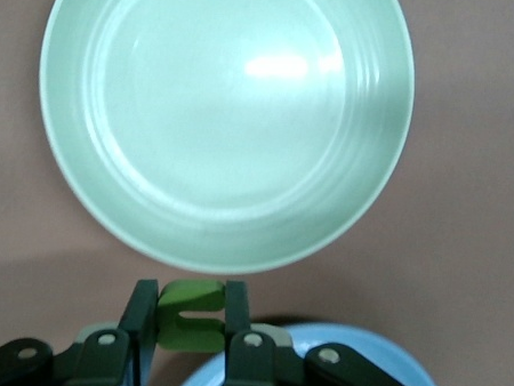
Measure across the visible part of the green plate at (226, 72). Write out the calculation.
Actual span ≈ 19.7 cm
Opposite edges: (40, 79), (412, 79)
Span in the image = 412 − 40 = 372 px
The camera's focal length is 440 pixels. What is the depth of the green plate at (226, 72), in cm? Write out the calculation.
Depth = focal length × actual span / span in the image = 440 × 19.7 / 372 = 23.3 cm
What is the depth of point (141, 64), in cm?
24.0
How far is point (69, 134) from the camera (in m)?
0.223
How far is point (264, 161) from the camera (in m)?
0.256
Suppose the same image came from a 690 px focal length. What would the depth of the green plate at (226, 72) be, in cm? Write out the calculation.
Depth = focal length × actual span / span in the image = 690 × 19.7 / 372 = 36.5 cm
